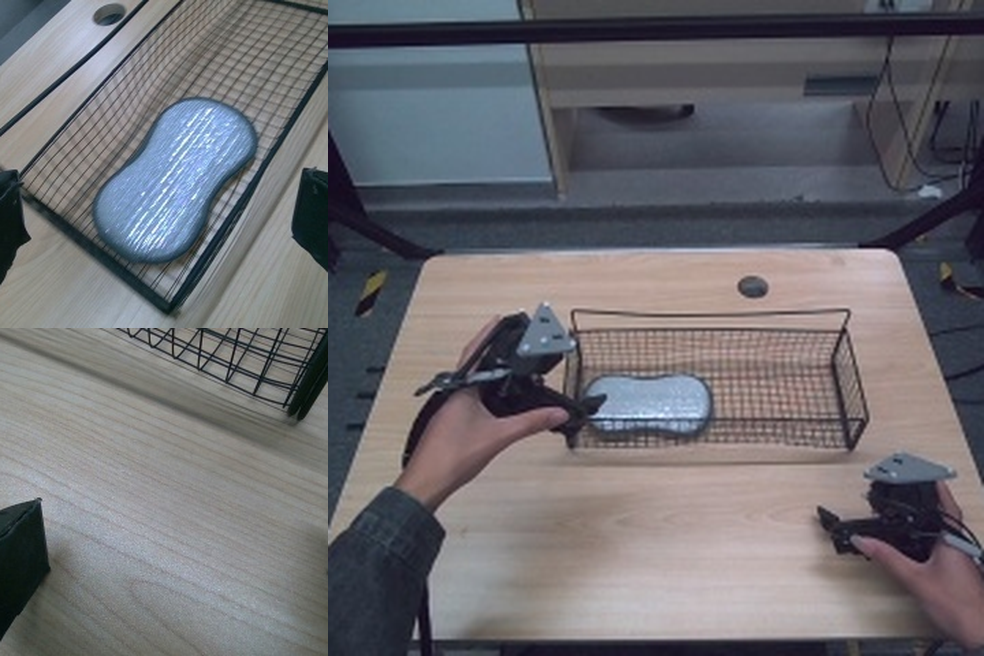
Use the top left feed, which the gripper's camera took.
1. Longest side of the grey sponge at (178, 177) — how long in inches?
approx. 6.6 inches
2. How much is the width of the grey sponge at (178, 177) in inches?
approx. 3.2 inches
3. At what distance from the camera does the grey sponge at (178, 177) appear in inches?
approx. 10.2 inches
